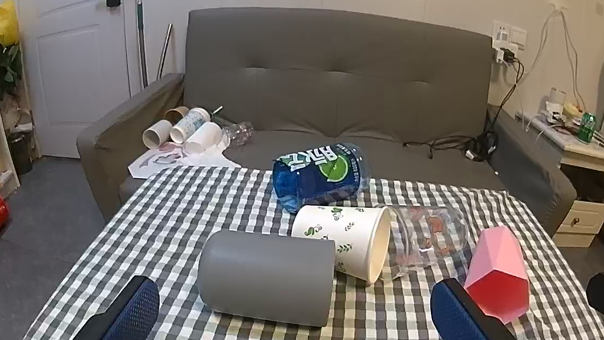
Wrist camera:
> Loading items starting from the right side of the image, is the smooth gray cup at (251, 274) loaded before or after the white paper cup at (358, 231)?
After
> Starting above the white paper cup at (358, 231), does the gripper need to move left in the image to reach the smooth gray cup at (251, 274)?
Yes
